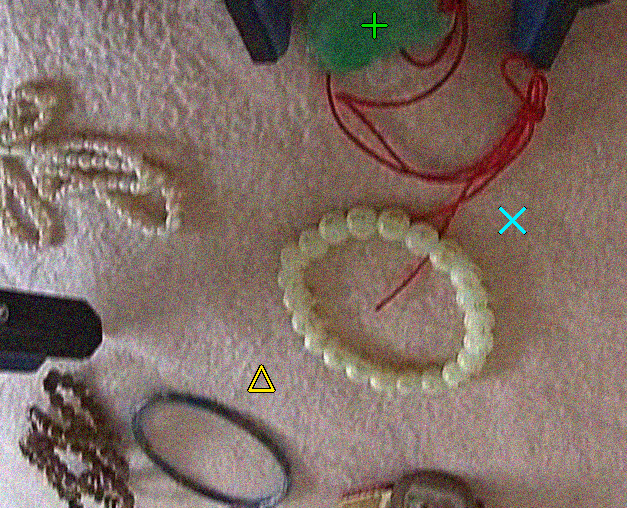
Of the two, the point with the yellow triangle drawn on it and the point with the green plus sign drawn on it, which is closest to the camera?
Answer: The point with the green plus sign drawn on it
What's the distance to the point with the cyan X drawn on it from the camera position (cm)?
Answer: ~13.5 cm
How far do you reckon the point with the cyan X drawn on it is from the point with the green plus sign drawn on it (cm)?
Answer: ~5.5 cm
